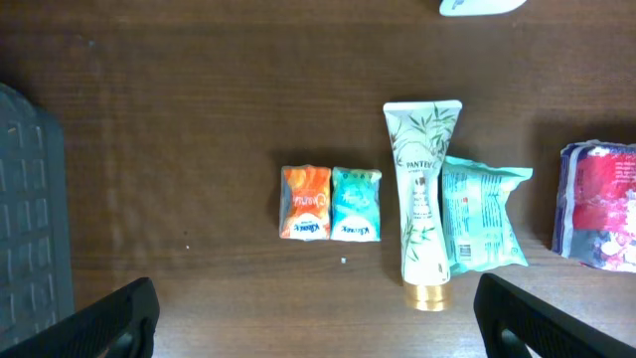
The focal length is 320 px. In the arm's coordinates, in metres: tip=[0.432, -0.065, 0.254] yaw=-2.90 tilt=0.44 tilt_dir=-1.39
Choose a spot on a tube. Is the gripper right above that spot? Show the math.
Tube: pixel (420, 120)
Going straight down, the gripper lands at: (311, 209)
Error right in the picture ≈ 0.108 m
Error up in the picture ≈ 0.090 m
Picture right, in the arm's axes = (cos(yaw), sin(yaw)) = (cos(-2.90), sin(-2.90)) = (-0.971, -0.239)
Picture up, in the arm's axes = (-sin(yaw), cos(yaw)) = (0.239, -0.971)
Move = error right * picture right + error up * picture up = 0.108 * (-0.971, -0.239) + 0.090 * (0.239, -0.971) = (-0.083, -0.113) m
Goal = tip + move = (0.432, -0.065) + (-0.083, -0.113) = (0.349, -0.178) m
Length of the move = sqrt((-0.083)^2 + (-0.113)^2) = 0.140 m
Lined up (within 0.02 m)? 0.140 >= 0.02, so no
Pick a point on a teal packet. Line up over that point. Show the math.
Teal packet: pixel (356, 182)
Going straight down, the gripper lands at: (311, 209)
Error right in the picture ≈ 0.044 m
Error up in the picture ≈ 0.028 m
Picture right, in the arm's axes = (cos(yaw), sin(yaw)) = (cos(-2.90), sin(-2.90)) = (-0.971, -0.239)
Picture up, in the arm's axes = (-sin(yaw), cos(yaw)) = (0.239, -0.971)
Move = error right * picture right + error up * picture up = 0.044 * (-0.971, -0.239) + 0.028 * (0.239, -0.971) = (-0.036, -0.038) m
Goal = tip + move = (0.432, -0.065) + (-0.036, -0.038) = (0.396, -0.103) m
Length of the move = sqrt((-0.036)^2 + (-0.038)^2) = 0.052 m
Lined up before moving (within 0.02 m)? 0.052 >= 0.02, so no
